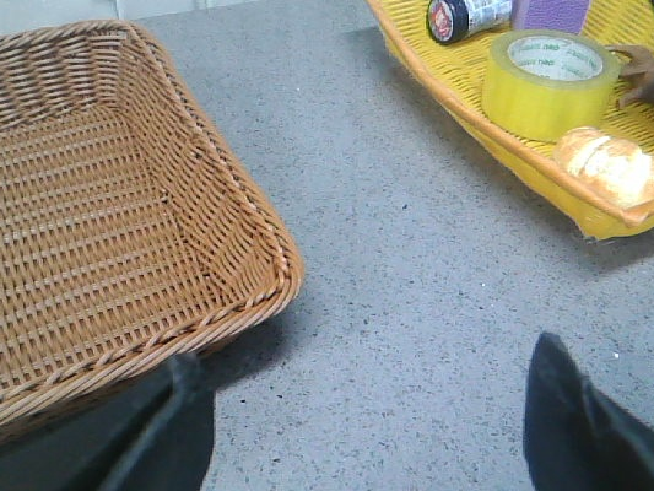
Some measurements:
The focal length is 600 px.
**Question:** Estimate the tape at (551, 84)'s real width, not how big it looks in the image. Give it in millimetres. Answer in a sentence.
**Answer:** The tape at (551, 84) is approximately 106 mm in width.

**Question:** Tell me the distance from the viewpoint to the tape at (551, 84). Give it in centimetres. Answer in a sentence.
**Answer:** The camera is separated from the tape at (551, 84) by 49 cm.

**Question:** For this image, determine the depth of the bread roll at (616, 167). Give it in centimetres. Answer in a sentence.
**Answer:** The camera sees the bread roll at (616, 167) at a depth of 41 cm.

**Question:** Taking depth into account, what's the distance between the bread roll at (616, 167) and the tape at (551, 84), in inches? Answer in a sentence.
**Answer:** The actual distance between the bread roll at (616, 167) and the tape at (551, 84) is close to 4 in.

